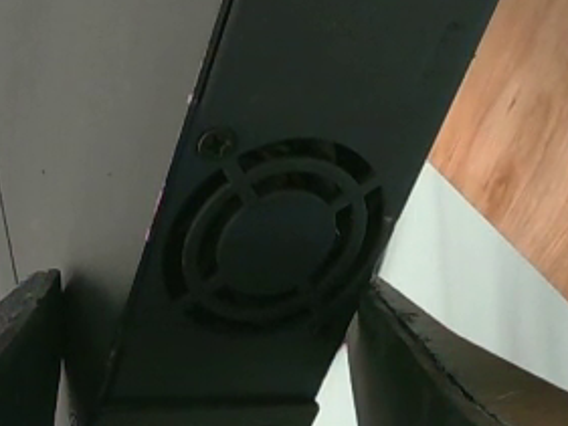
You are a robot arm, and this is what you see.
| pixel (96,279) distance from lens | 13.2 centimetres |
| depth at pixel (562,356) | 43.8 centimetres |
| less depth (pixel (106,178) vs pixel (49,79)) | Pixel (106,178) |
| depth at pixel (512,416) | 8.1 centimetres |
